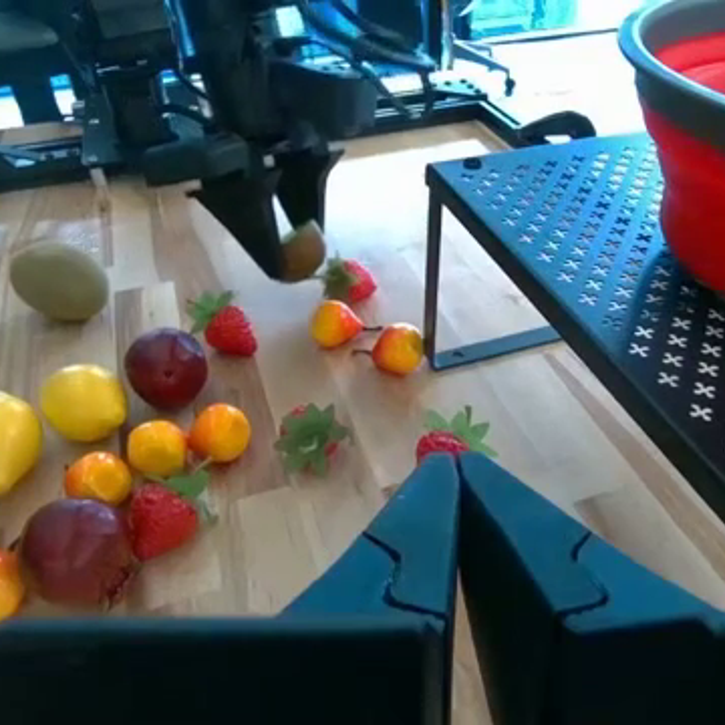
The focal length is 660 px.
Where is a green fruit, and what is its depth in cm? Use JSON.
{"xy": [55, 272], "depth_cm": 44.6}
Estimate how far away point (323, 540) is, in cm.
32.3
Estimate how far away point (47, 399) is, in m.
0.36
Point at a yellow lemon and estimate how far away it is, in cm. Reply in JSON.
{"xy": [81, 393], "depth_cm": 35.8}
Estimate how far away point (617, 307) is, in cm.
24.2
